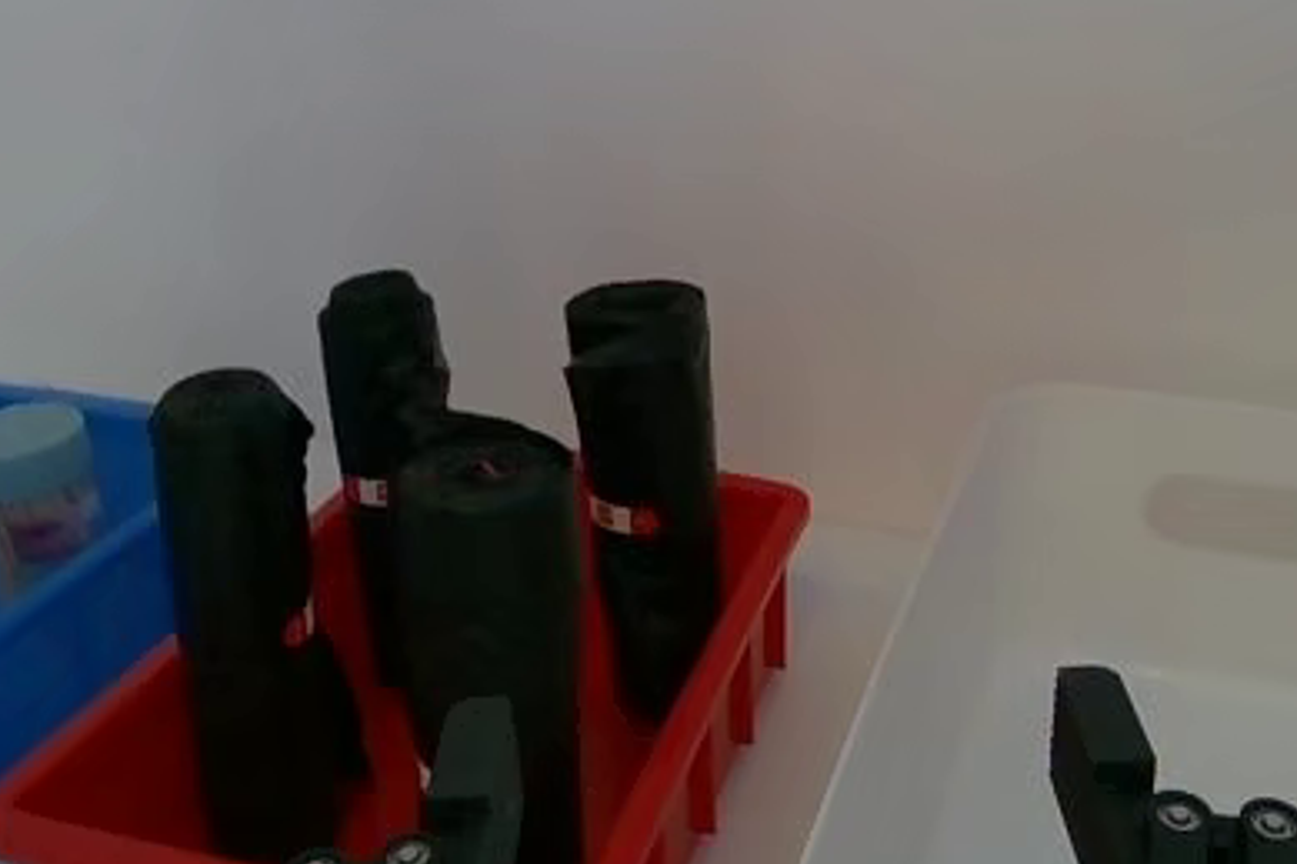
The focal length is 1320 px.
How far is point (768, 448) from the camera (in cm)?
62.1
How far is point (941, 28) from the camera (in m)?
0.52
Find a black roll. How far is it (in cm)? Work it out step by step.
Pixel: (488, 532)
Opposite edges: (410, 675), (579, 666)
Span in the image = sqrt((579 - 410)**2 + (675 - 666)**2) = 169 px
Real span ~ 4.3 cm
Depth = focal length * real span / span in the image = 1320 * 4.3 / 169 = 33.6 cm
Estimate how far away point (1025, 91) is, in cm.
52.3
